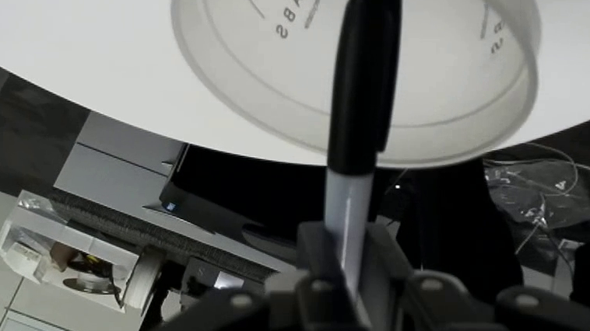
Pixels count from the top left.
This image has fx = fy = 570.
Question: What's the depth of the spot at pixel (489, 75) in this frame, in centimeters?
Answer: 17.8 cm or so.

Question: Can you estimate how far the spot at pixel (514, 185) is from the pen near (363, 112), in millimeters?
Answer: Approximately 2215 mm.

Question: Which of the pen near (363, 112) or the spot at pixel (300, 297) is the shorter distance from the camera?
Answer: The spot at pixel (300, 297), I think.

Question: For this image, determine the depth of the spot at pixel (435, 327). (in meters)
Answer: That's 0.110 m.

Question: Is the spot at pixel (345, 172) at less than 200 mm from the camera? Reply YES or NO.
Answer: YES

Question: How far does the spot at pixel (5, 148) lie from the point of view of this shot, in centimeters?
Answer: I'd estimate 317.0 cm.

